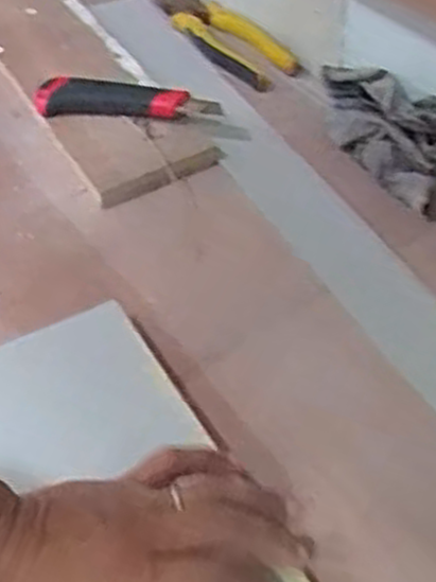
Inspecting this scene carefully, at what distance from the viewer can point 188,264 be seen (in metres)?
0.667

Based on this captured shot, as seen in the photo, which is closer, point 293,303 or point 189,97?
point 293,303

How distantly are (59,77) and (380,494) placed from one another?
0.478 meters

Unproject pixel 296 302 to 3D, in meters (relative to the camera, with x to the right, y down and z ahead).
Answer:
(0.059, 0.009, 0.634)

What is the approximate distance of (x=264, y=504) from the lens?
444 mm

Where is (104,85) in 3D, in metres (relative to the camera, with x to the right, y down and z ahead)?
(-0.102, -0.186, 0.760)

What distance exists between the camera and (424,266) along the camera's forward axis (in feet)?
2.107

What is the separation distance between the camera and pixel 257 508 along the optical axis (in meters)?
0.438

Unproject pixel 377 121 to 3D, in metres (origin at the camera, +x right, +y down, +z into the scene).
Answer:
(0.132, -0.141, 0.701)

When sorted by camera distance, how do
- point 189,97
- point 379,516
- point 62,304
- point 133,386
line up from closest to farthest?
point 379,516
point 133,386
point 62,304
point 189,97

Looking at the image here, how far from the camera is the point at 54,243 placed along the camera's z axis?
0.675 metres

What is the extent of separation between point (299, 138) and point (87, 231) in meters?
0.213

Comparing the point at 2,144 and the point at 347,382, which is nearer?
the point at 347,382

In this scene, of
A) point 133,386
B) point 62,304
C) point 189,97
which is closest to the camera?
point 133,386

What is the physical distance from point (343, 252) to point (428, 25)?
190 millimetres

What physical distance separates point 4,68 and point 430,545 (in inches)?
23.50

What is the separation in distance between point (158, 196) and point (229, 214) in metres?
0.062

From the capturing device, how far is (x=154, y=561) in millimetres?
411

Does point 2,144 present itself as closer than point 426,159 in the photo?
No

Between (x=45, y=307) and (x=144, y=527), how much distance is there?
24.0 centimetres

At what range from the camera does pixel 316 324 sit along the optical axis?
618 millimetres

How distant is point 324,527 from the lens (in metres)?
0.498

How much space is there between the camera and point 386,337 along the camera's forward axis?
60.4 cm
